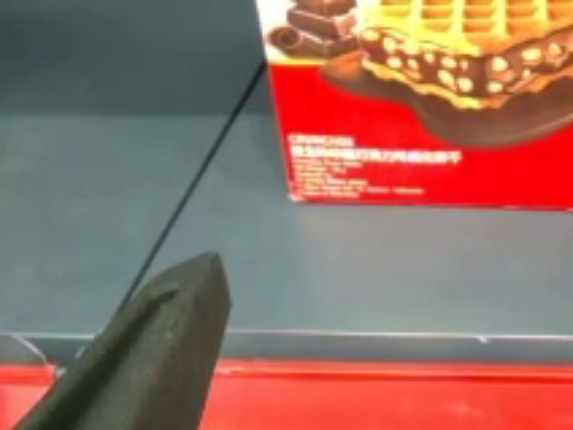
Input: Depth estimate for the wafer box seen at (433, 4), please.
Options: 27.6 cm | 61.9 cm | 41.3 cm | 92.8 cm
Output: 27.6 cm
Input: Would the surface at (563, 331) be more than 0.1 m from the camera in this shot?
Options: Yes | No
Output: Yes
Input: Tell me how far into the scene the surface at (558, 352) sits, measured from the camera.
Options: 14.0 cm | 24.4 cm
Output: 24.4 cm
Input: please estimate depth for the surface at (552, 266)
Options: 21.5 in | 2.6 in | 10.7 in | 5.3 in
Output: 10.7 in
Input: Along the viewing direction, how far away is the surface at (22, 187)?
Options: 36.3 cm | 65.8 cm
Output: 36.3 cm
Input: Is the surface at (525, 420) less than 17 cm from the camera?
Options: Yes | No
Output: No
